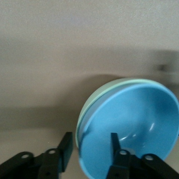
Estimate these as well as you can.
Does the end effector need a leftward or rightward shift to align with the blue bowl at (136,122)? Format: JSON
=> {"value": "right"}
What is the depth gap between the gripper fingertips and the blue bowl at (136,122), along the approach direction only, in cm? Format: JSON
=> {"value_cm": 5.8}
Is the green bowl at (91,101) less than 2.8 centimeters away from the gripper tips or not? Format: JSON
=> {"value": false}
